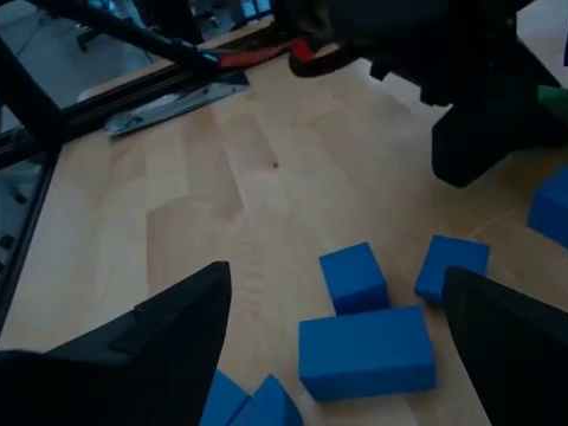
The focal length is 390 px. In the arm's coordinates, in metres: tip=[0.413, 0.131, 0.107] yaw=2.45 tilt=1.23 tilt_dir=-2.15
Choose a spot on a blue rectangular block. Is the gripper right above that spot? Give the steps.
Blue rectangular block: at (366, 350)
Spot straight below the gripper: (390, 419)
Offset right in the image ≈ -0.003 m
Offset up in the image ≈ 0.019 m
Image right, in the arm's axes = (cos(yaw), sin(yaw)) = (cos(2.45), sin(2.45)) = (-0.770, 0.638)
Image up, in the arm's axes = (-sin(yaw), cos(yaw)) = (-0.638, -0.770)
Move = offset right × image right + offset up × image up = -0.003 × (-0.770, 0.638) + 0.019 × (-0.638, -0.770) = (-0.010, -0.017) m
Goal = tip + move = (0.413, 0.131) + (-0.010, -0.017) = (0.403, 0.114) m
Distance to move = √((-0.010)² + (-0.017)²) = 0.01972 m
Lined up (within 0.02 m)? 0.01972 < 0.02, so yes
